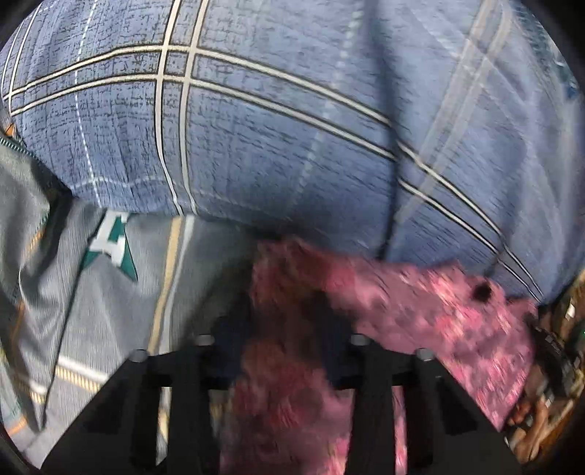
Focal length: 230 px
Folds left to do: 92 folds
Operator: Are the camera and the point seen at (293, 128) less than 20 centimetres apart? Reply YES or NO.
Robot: YES.
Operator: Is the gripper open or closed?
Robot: It is open.
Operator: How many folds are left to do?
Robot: There are 92 folds left to do.
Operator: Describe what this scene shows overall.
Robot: A dark two-fingered gripper reaches in from the bottom of the view over a piece of reddish-pink patterned cloth. Behind the cloth is a blue quilted-looking surface with pale curving lines, and to the left is grey fabric with light stripes and a white and green star-like shape. The right side of the picture looks blurry.
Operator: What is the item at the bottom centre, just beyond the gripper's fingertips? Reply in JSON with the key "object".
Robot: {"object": "reddish-pink patterned cloth"}
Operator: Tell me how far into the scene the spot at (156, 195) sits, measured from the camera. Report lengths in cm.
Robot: 13.2 centimetres.
